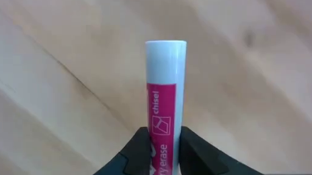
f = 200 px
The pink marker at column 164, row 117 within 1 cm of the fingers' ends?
no

